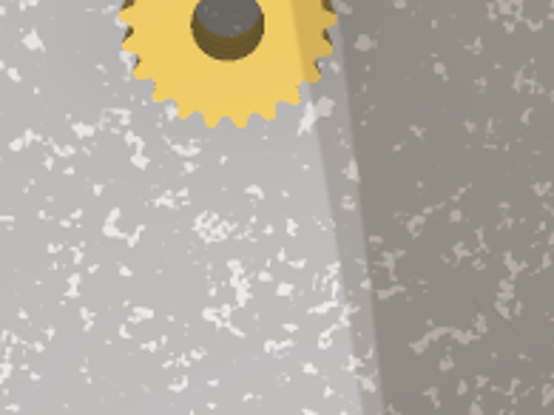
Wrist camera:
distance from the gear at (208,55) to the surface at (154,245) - 34 mm
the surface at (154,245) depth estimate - 142 mm
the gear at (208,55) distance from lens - 119 mm
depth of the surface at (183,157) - 137 mm
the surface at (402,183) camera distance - 140 mm
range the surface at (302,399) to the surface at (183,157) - 42 mm
